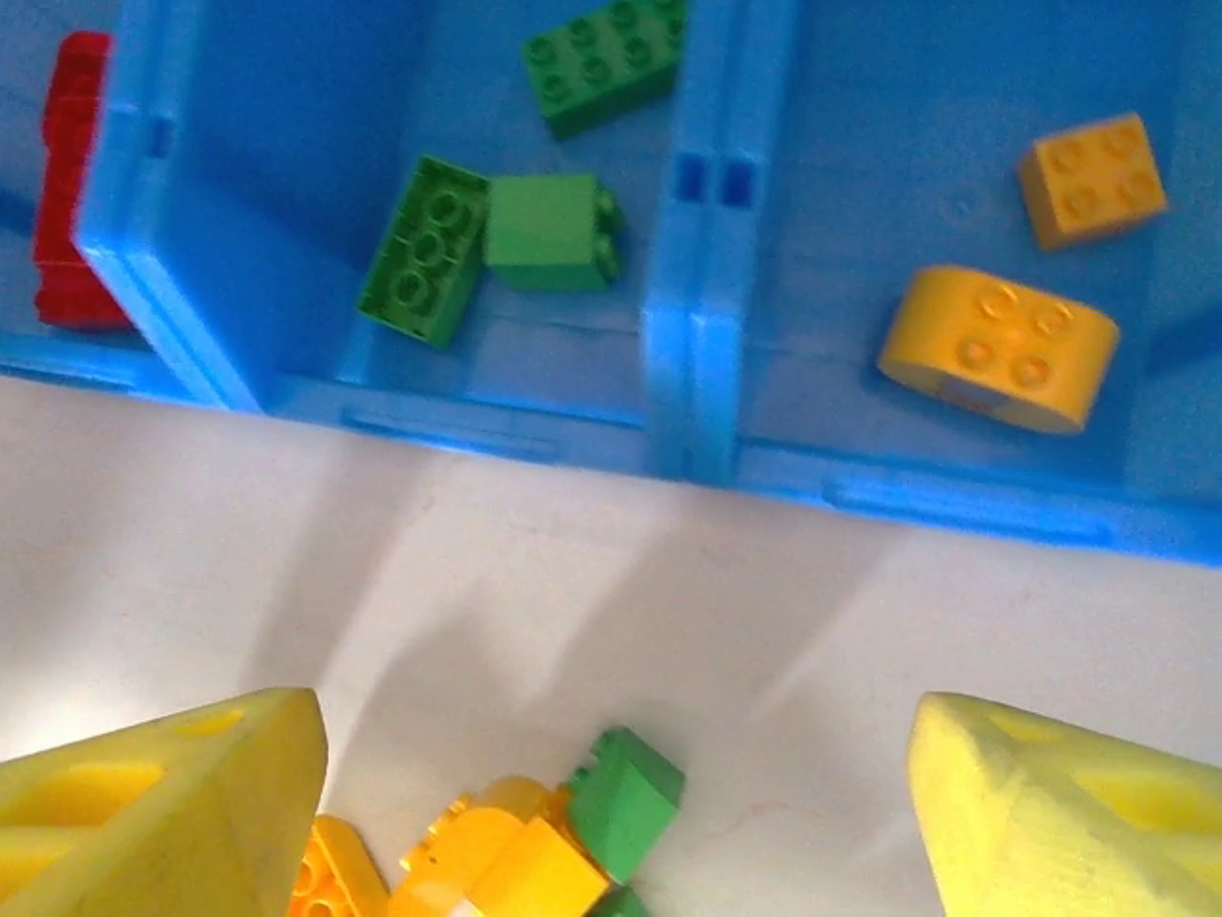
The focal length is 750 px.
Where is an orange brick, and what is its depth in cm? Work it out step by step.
Position in the image: (1089, 176)
Edge pixels: (1073, 128), (1105, 234)
Span in pixels = sqrt((1105 - 1073)**2 + (234 - 128)**2) = 111 px
Physical span ~ 3.5 cm
Distance from the camera = focal length * physical span / span in pixels = 750 * 3.5 / 111 = 23.6 cm
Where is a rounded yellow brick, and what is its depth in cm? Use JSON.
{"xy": [997, 344], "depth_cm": 21.9}
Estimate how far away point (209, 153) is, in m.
0.206
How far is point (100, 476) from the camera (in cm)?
32.1
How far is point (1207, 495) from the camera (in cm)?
20.1
